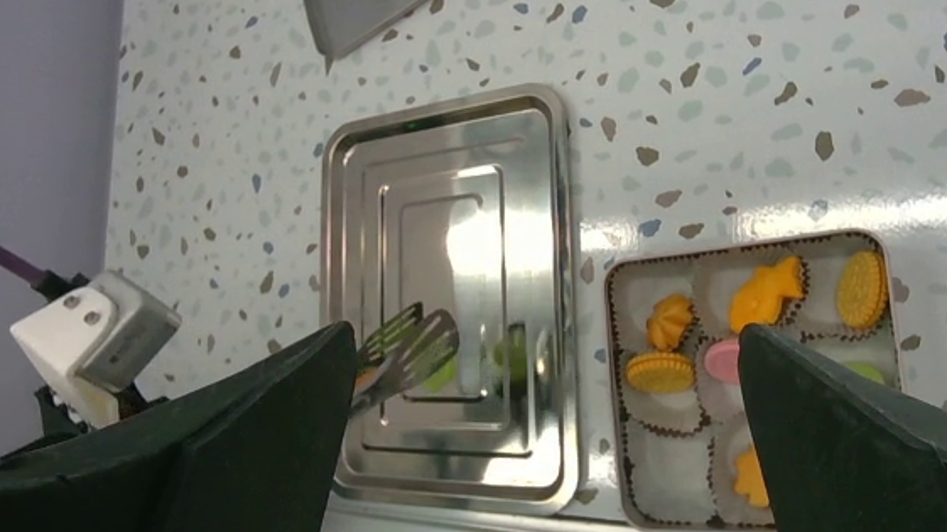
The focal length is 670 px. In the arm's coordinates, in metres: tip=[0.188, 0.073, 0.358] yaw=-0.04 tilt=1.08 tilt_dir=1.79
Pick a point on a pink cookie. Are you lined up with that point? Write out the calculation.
Pink cookie: pixel (719, 358)
Going straight down, the gripper lands at: (768, 352)
Gap right in the picture ≈ -0.026 m
Gap up in the picture ≈ -0.004 m
Picture right, in the arm's axes = (cos(yaw), sin(yaw)) = (cos(-0.04), sin(-0.04)) = (0.999, -0.040)
Picture up, in the arm's axes = (-sin(yaw), cos(yaw)) = (0.040, 0.999)
Move = gap right × picture right + gap up × picture up = -0.026 × (0.999, -0.040) + (-0.004) × (0.040, 0.999) = (-0.026, -0.003) m
Target = tip + move = (0.188, 0.073) + (-0.026, -0.003) = (0.162, 0.070) m
Length of the move = √((-0.026)² + (-0.003)²) = 0.026 m
Lined up (within 0.02 m)? 0.026 ≥ 0.02, so no
